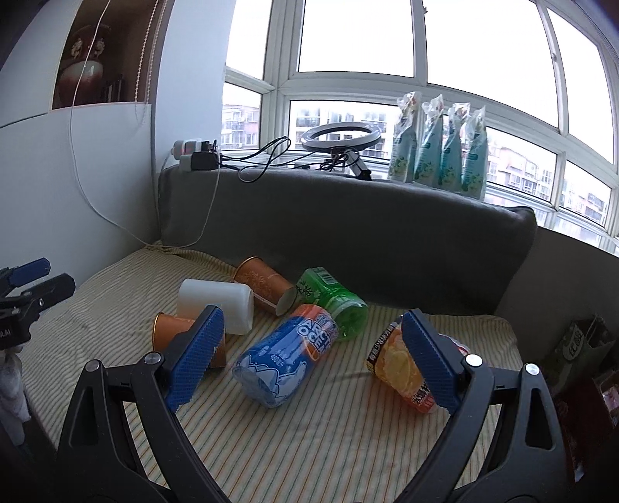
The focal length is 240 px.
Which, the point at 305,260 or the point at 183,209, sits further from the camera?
the point at 183,209

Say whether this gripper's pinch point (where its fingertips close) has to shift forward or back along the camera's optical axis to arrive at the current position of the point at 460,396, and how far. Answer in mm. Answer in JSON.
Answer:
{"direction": "back", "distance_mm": 72}

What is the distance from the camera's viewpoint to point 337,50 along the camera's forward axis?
0.902 metres

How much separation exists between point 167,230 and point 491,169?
53.76 inches

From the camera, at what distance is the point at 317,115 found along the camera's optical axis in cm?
109.7

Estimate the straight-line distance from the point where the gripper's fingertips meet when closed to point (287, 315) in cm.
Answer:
23.9

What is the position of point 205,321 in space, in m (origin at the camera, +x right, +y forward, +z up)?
(-0.047, 0.096, -0.034)

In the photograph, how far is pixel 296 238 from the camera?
43.9cm

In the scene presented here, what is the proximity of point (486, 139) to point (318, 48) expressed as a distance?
99.9 centimetres

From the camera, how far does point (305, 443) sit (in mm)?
170

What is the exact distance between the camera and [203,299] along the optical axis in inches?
10.68

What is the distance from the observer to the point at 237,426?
17.9 cm

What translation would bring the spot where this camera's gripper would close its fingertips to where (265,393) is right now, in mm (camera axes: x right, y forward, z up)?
(-43, 59, -102)

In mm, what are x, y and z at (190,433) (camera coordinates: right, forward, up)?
(-120, 159, -188)

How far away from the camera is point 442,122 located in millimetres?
433

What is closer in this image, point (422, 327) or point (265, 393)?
point (422, 327)

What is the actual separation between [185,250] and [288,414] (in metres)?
0.437

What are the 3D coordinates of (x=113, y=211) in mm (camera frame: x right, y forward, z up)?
(-488, 435, 82)

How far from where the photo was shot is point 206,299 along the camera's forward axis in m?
0.273

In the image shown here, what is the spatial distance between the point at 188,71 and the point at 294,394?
2.713 feet

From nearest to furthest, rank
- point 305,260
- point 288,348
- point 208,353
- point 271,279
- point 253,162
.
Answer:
1. point 208,353
2. point 288,348
3. point 271,279
4. point 305,260
5. point 253,162

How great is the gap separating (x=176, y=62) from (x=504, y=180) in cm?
145.2

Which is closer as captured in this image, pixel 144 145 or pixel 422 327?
pixel 422 327

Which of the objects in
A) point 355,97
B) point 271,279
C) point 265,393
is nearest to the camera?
point 265,393

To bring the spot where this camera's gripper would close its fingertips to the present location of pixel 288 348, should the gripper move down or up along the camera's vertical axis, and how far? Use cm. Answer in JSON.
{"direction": "down", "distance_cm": 6.7}

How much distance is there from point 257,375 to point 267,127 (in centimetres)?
117.3

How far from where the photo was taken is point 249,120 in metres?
1.025
